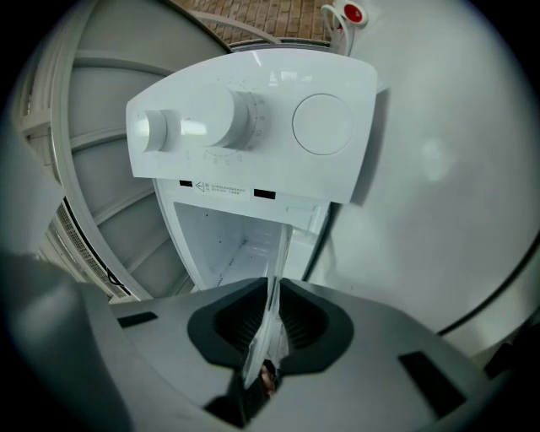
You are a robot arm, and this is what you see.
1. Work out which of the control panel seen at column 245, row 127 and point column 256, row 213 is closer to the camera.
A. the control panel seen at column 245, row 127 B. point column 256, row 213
A.
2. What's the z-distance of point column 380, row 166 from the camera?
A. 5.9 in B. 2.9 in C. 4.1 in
B.
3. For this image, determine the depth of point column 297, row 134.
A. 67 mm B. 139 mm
A.
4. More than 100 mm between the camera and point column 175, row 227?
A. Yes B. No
A.
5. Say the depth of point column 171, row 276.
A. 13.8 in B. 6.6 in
A.
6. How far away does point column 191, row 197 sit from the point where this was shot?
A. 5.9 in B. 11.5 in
A.
